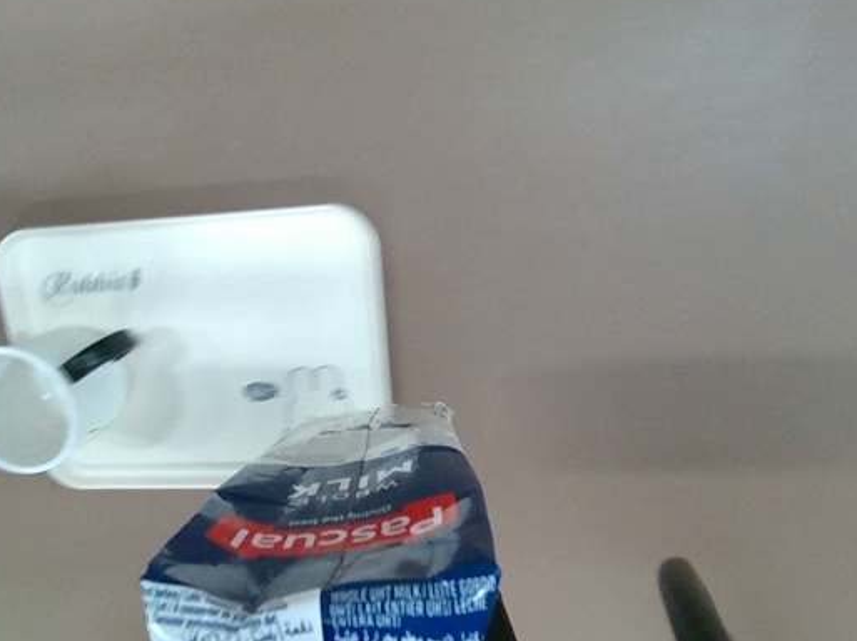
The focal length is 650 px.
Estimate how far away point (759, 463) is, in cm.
48.2
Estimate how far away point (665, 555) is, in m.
0.52
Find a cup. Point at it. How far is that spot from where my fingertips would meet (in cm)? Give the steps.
Where the fingertips would meet: pixel (342, 615), depth ≈ 16.4 cm
Cup: pixel (30, 398), depth ≈ 51.7 cm
Forward = object depth - fingertip depth = 51.7 - 16.4 = 35.3 cm
Right of the fingertips ≈ -27.4 cm
Down from the fingertips ≈ -4.5 cm
Distance = √(forward² + right² + down²) = √(35.3² + (-27.4)² + (-4.5)²) = 44.9 cm
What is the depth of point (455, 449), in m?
0.15
